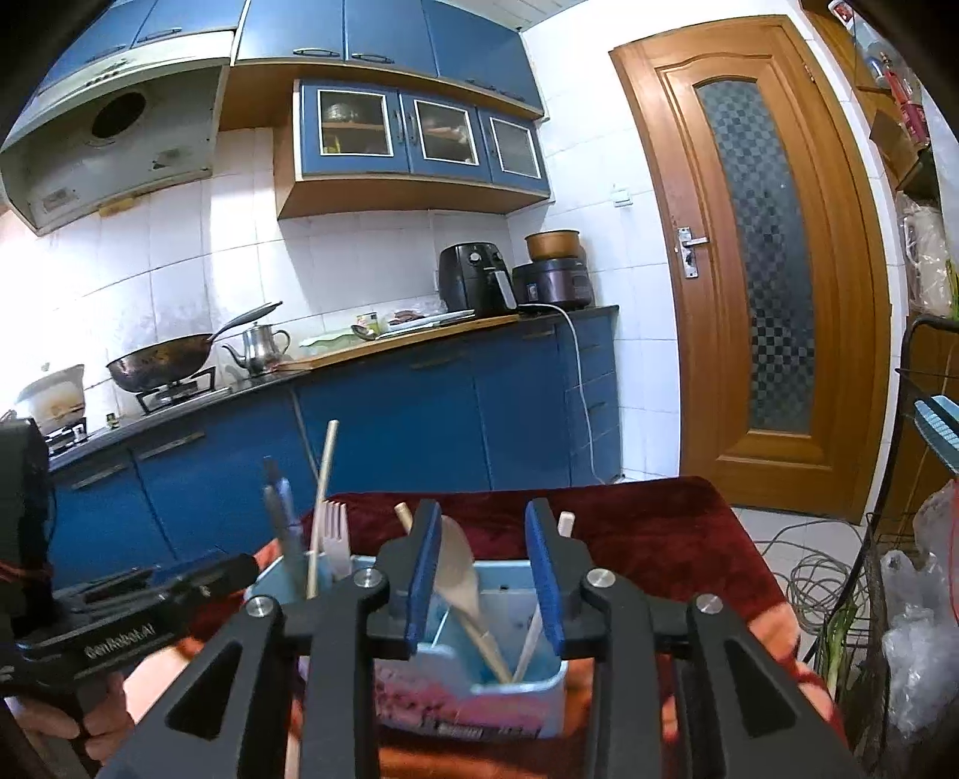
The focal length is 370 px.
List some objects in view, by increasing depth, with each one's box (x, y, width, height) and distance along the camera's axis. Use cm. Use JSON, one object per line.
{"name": "light blue utensil holder", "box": [248, 555, 319, 186], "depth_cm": 14.7}
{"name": "wooden spoon", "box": [394, 503, 118, 181], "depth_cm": 18.8}
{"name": "silver fork", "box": [322, 502, 30, 79], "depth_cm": 21.0}
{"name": "silver kettle", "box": [222, 325, 69, 51], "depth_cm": 96.7}
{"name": "wooden door", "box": [468, 322, 107, 168], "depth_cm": 111.1}
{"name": "black air fryer", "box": [438, 243, 79, 74], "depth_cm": 118.1}
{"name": "brown pot", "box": [525, 230, 56, 31], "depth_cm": 129.2}
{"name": "dark rice cooker", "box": [512, 258, 81, 52], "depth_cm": 131.1}

